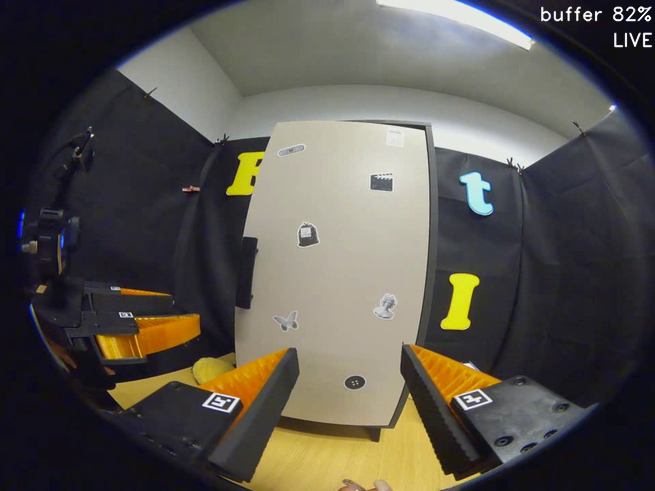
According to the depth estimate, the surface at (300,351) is 38.4 cm from the camera.
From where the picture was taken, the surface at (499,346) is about 71.8 cm away.
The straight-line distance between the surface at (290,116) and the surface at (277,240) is 141.7 cm.
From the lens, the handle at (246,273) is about 42.8 cm away.
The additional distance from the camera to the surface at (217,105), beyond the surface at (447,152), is 29.7 cm.
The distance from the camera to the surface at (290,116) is 134.9 cm.
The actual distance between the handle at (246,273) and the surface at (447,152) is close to 117.4 cm.
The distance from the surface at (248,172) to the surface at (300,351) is 106.6 cm.
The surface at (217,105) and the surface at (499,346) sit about 262.8 cm from each other.
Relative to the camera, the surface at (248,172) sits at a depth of 109.5 cm.
